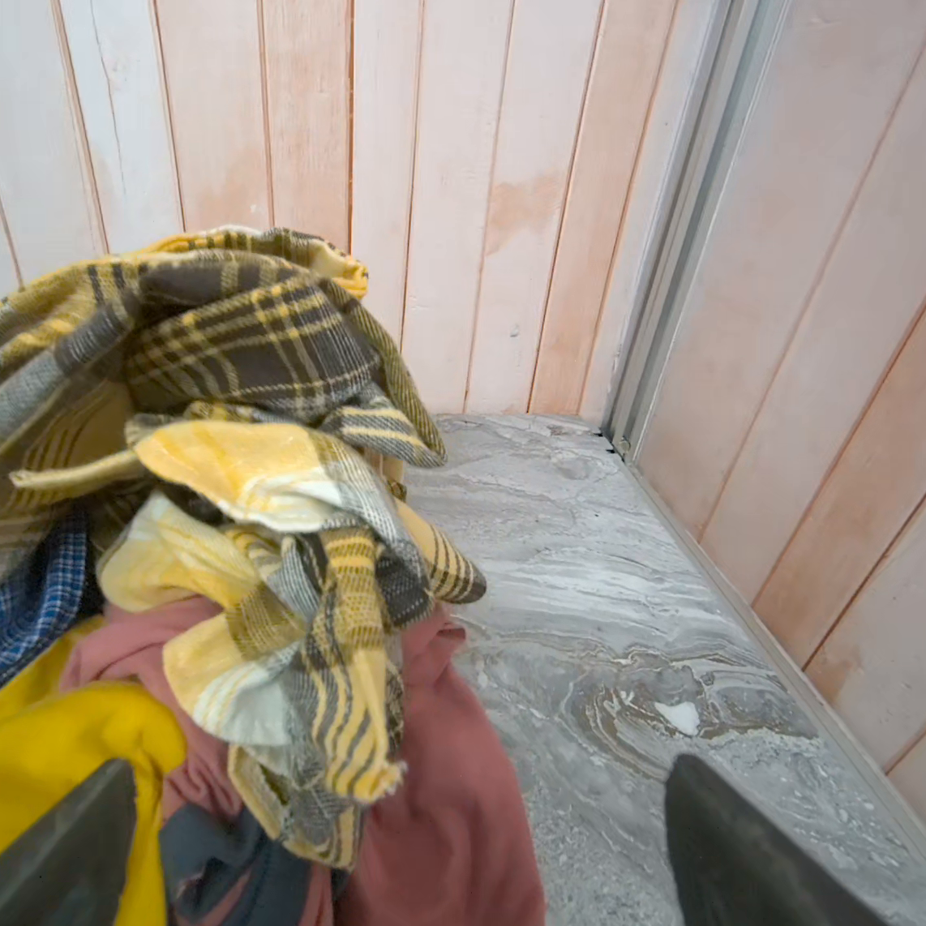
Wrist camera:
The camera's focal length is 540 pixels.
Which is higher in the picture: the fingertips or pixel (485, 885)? the fingertips
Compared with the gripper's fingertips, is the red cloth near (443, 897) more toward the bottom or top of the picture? bottom
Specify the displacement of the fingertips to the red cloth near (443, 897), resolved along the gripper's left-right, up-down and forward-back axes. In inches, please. right: 1 / down: 5 / forward: 2
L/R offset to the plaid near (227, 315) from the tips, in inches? left: 2
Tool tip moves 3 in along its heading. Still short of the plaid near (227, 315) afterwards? yes
